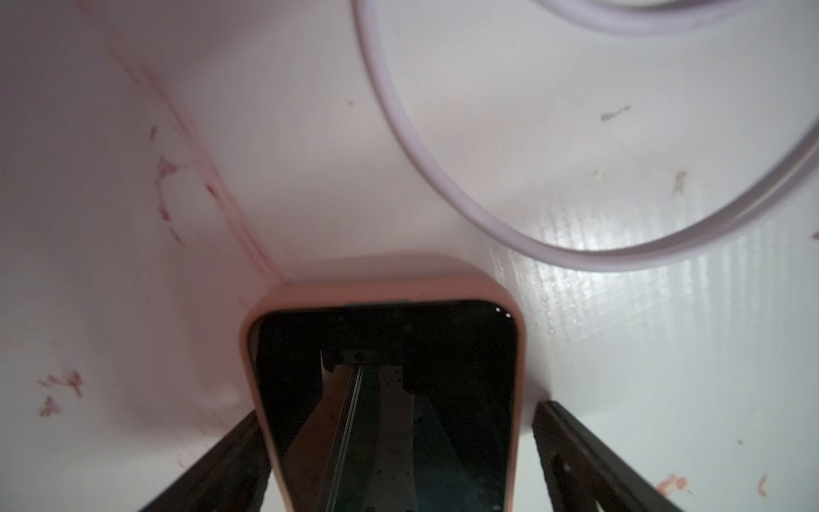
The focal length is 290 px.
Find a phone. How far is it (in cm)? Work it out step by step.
Pixel: (385, 367)
Edge pixels: (252, 393), (521, 393)
Size in the image = 521 - 252 = 269 px
True size ≈ 7.2 cm
Distance from the camera = focal length · true size / size in the image = 290 · 7.2 / 269 = 7.8 cm
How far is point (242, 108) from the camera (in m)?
0.068
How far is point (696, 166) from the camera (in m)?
0.072
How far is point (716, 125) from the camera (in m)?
0.069
